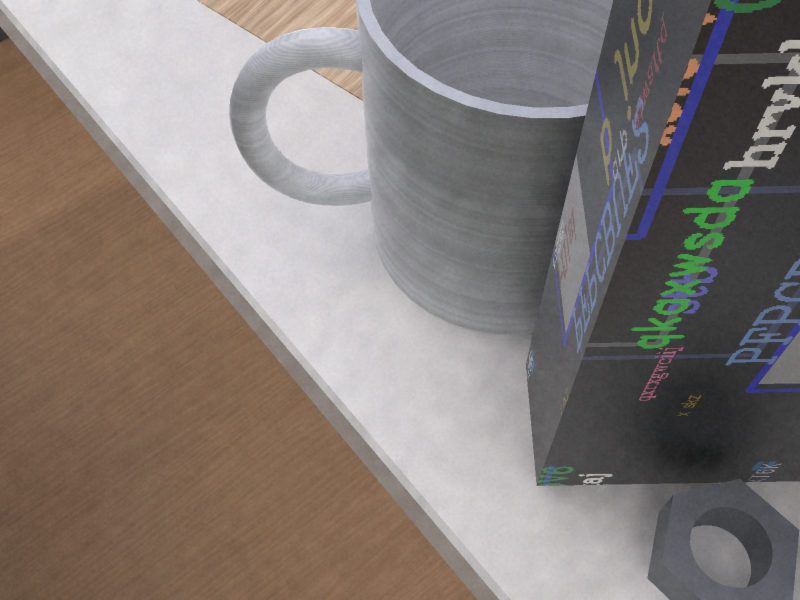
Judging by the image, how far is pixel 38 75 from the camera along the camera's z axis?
140.8 centimetres

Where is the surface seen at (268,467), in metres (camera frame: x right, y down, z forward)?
(-0.157, 0.200, 1.090)

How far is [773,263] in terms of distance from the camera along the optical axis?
154mm

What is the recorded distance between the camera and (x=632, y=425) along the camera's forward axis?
0.712 feet

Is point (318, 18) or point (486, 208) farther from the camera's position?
point (318, 18)

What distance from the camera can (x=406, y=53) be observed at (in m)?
0.27

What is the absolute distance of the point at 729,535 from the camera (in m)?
0.25

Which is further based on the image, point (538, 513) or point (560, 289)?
point (538, 513)

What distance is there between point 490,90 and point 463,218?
0.09 m

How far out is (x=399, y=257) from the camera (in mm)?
272

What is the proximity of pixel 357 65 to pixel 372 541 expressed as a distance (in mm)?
883

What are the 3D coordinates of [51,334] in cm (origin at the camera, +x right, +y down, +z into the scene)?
(-45.1, 4.5, 118.4)

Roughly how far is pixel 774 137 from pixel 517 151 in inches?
3.28

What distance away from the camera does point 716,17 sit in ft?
0.35

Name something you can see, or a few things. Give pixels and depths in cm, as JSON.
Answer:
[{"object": "mug", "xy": [446, 145], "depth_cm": 21.1}]

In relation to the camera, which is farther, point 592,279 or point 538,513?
point 538,513

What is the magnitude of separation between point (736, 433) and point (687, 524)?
0.03m

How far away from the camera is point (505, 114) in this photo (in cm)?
19.4
